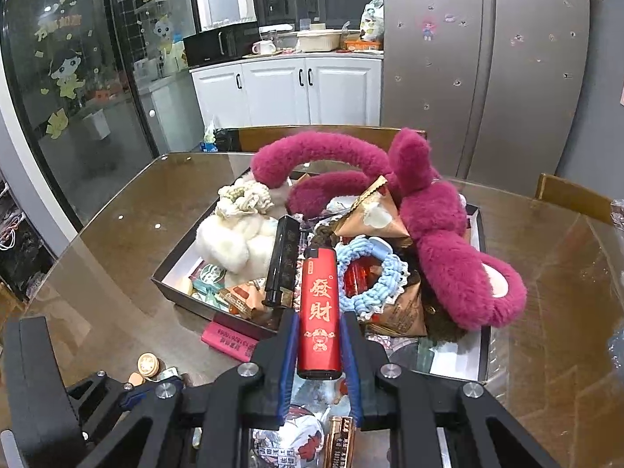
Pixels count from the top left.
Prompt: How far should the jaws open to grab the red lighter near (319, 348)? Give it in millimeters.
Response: 19 mm

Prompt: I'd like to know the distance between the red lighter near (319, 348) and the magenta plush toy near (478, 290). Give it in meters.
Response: 0.112 m

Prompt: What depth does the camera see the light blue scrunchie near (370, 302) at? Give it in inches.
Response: 7.1 in

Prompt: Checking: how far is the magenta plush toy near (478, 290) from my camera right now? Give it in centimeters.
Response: 15.3 cm

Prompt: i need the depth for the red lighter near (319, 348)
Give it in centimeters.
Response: 11.3 cm

